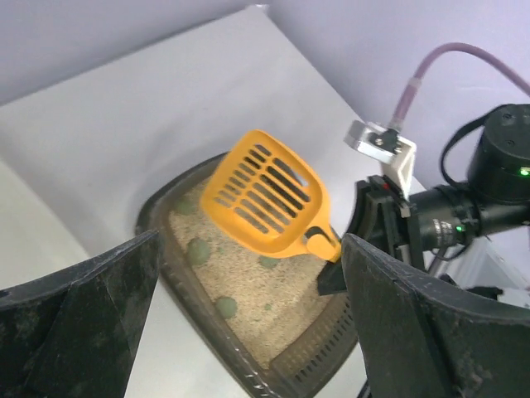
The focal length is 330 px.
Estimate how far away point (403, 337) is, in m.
0.084
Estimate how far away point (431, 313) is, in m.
0.072
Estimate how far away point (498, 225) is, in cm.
28.6
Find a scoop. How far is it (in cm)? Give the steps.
Location: (263, 196)
Edge pixels: (249, 248), (311, 169)
Span in pixels = sqrt((311 - 249)**2 + (248 - 169)**2) = 100 px
Actual span ~ 9.9 cm
Distance = focal length * actual span / span in pixels = 330 * 9.9 / 100 = 32.7 cm
